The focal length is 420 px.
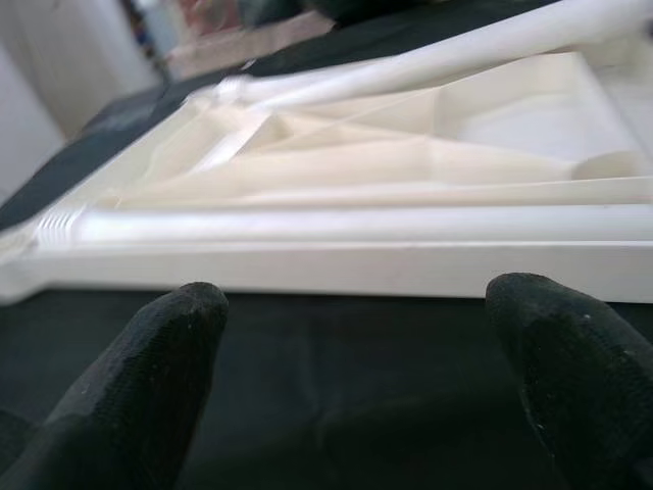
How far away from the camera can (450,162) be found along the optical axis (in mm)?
275

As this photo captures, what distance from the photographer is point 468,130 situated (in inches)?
13.52

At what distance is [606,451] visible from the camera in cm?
6.3

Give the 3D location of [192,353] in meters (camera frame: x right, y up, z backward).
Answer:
(-0.026, -0.021, -0.079)

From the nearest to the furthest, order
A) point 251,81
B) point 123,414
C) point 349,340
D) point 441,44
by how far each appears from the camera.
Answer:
point 123,414, point 349,340, point 441,44, point 251,81

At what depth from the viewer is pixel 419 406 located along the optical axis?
0.608ft

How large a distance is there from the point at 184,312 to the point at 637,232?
19.4 centimetres

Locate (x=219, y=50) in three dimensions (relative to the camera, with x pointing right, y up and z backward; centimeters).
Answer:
(-29.3, 51.6, -109.6)

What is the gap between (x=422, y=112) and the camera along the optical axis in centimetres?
35.6

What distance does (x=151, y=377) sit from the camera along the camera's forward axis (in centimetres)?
6.7

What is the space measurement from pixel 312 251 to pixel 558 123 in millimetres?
213

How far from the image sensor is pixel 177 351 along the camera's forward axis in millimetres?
75

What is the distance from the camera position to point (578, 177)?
8.52 inches

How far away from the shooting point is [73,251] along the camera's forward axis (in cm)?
30.4

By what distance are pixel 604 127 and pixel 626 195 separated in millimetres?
77

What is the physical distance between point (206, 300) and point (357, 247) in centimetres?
14.0

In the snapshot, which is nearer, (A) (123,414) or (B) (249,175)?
(A) (123,414)

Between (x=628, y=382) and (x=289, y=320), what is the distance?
0.628 ft

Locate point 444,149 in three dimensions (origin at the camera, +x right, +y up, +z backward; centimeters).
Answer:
(7.8, 6.6, -28.5)

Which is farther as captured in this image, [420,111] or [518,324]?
[420,111]

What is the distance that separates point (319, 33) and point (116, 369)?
1.15 m

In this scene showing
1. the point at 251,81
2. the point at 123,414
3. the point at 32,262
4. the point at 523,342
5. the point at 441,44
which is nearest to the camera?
the point at 123,414

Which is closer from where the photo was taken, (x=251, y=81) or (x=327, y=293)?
(x=327, y=293)
